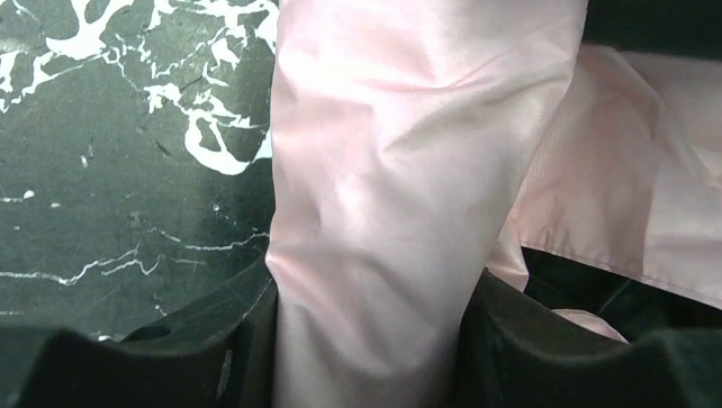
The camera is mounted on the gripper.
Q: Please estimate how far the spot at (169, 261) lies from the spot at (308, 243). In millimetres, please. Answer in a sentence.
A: The segment joining the spot at (169, 261) and the spot at (308, 243) has a length of 75 millimeters.
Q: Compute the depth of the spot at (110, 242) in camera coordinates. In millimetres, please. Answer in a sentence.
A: The distance between the camera and the spot at (110, 242) comes out to 147 millimeters.
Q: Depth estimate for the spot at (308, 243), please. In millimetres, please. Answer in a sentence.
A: In camera coordinates, the spot at (308, 243) has a depth of 94 millimeters.
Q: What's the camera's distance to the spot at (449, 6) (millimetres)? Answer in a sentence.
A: The spot at (449, 6) has a depth from the camera of 85 millimeters.
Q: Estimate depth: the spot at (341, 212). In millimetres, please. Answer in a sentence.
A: From the viewpoint of this photo, the spot at (341, 212) is 88 millimeters away.
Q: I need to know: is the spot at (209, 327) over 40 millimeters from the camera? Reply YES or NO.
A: YES
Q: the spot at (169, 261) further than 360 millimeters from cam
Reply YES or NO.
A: NO
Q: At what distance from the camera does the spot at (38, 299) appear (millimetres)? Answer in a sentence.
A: The depth at the spot at (38, 299) is 146 millimeters.
